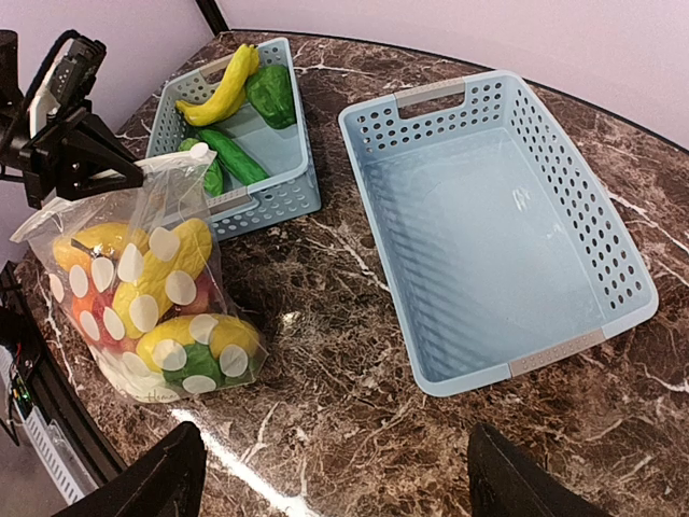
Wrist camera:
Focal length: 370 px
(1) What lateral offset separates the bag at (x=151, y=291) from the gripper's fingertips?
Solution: Left by 14.3 centimeters
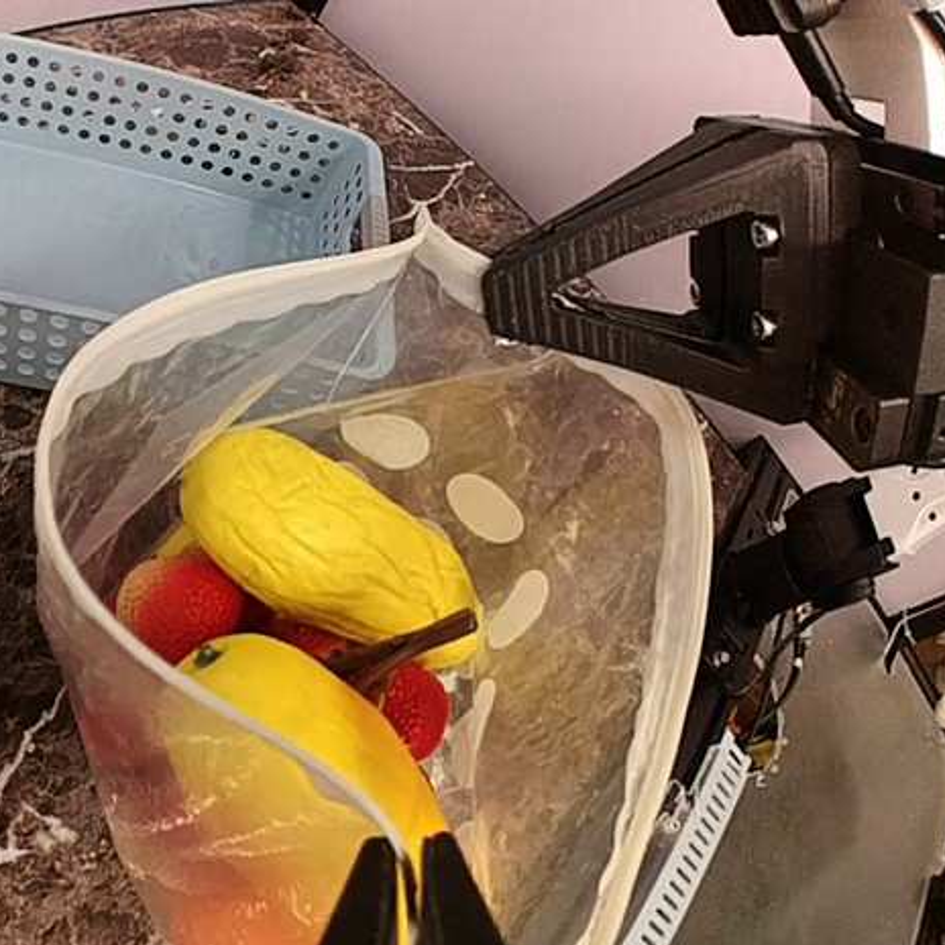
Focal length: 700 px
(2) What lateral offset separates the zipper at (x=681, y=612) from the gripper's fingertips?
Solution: Right by 6.7 centimeters
